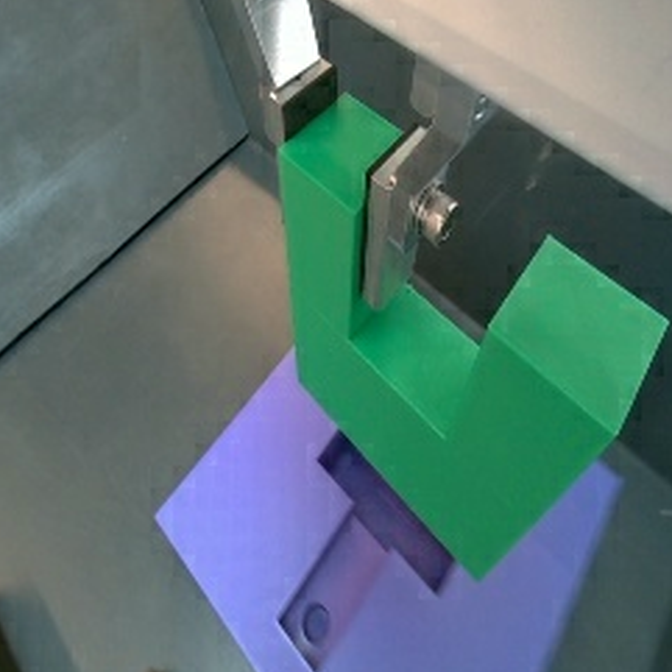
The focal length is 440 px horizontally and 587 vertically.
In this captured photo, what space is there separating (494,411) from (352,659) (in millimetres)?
197

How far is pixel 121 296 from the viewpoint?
0.435m

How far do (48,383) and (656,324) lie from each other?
0.450 metres

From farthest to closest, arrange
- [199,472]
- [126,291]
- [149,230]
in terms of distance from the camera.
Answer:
[149,230]
[126,291]
[199,472]

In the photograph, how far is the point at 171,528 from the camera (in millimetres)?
290

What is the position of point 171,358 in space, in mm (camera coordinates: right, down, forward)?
(-156, 16, 406)

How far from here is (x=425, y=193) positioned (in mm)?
114

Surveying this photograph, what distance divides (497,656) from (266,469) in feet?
0.555

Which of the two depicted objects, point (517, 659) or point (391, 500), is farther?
point (391, 500)

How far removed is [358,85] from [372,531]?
311 mm

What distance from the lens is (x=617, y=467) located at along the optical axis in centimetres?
36.7

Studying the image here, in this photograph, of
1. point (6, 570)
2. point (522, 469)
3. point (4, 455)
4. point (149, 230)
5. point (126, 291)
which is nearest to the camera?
point (522, 469)

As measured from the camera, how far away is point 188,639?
1.018ft

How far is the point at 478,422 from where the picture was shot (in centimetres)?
12.4

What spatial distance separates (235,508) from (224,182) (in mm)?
311

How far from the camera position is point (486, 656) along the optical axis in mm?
262

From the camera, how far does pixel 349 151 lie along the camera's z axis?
0.431 ft

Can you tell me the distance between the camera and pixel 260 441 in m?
0.316

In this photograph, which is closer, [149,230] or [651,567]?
[651,567]

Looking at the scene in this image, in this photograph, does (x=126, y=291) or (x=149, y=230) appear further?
(x=149, y=230)

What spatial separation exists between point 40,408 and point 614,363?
438mm

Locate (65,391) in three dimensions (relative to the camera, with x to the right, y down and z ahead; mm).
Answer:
(-250, 39, 391)

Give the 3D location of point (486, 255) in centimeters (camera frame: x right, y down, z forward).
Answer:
(13.3, -5.4, 38.8)
